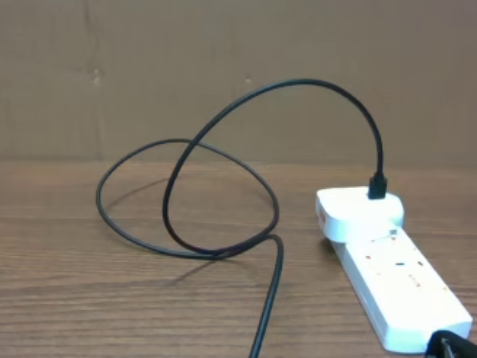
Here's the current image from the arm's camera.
One statement says the white adapter seen at [410, 303] is right of the image centre; another says it is left. Which should be accepted, the first or the second?

The first.

Pushed sideways the long way to the frame's border, which border does the white adapter seen at [410, 303] hit, left or right?

Left.

